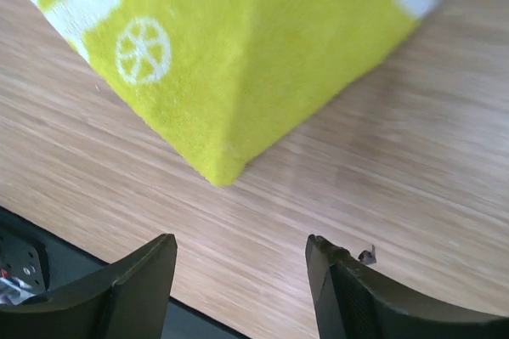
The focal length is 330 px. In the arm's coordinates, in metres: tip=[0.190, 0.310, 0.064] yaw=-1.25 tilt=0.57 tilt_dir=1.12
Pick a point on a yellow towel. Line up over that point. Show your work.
Yellow towel: pixel (223, 76)
Spot straight below the gripper: (278, 197)
Error right in the picture ≈ -0.023 m
Error up in the picture ≈ 0.066 m
Picture right, in the arm's axes = (cos(yaw), sin(yaw)) = (cos(-1.25), sin(-1.25)) = (0.315, -0.949)
Picture up, in the arm's axes = (-sin(yaw), cos(yaw)) = (0.949, 0.315)
Move = error right × picture right + error up × picture up = -0.023 × (0.315, -0.949) + 0.066 × (0.949, 0.315) = (0.055, 0.043) m
New position = tip + move = (0.190, 0.310) + (0.055, 0.043) = (0.245, 0.353) m
Distance to move = √(0.055² + 0.043²) = 0.070 m
Lined up to begin with (within 0.02 m)? 0.070 ≥ 0.02, so no
